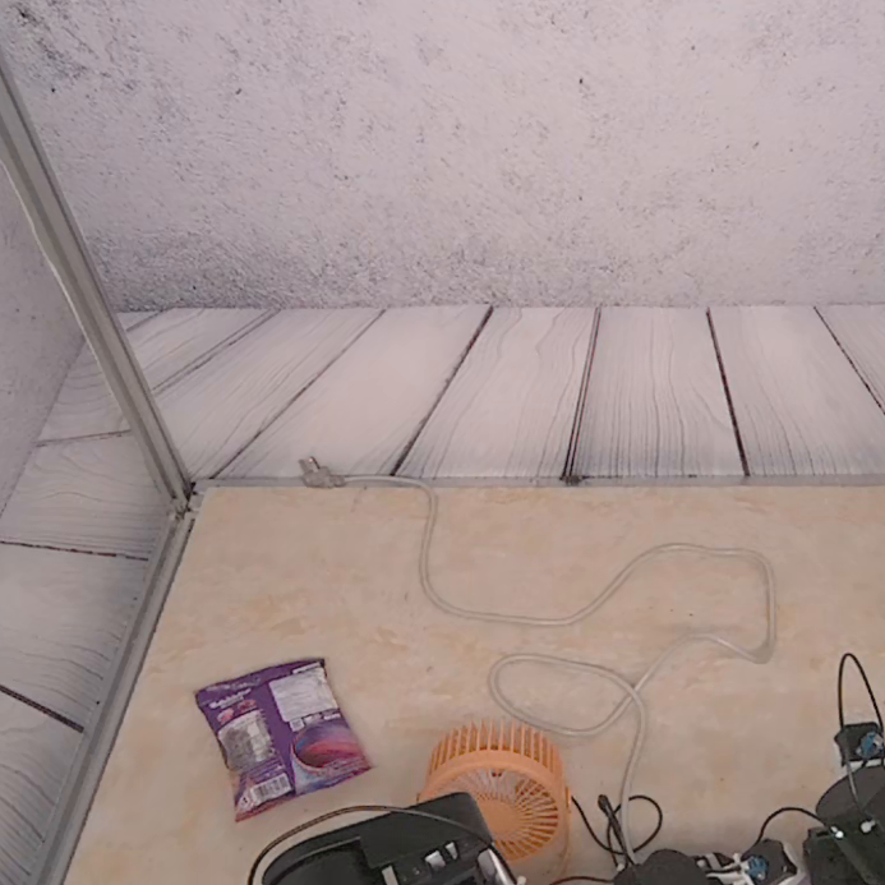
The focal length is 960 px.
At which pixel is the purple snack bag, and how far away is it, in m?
(285, 732), 0.969 m
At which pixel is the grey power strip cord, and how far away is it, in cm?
(539, 683), 104.5 cm
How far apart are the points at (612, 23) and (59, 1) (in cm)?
48.3
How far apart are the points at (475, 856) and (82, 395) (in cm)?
78.7
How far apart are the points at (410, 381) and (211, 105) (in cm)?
35.6
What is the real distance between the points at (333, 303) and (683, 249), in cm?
39.3
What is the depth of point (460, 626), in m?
1.094
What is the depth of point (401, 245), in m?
1.026
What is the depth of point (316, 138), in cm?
93.8
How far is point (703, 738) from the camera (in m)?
1.005
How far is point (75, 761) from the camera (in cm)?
104.1
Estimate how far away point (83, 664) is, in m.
1.060
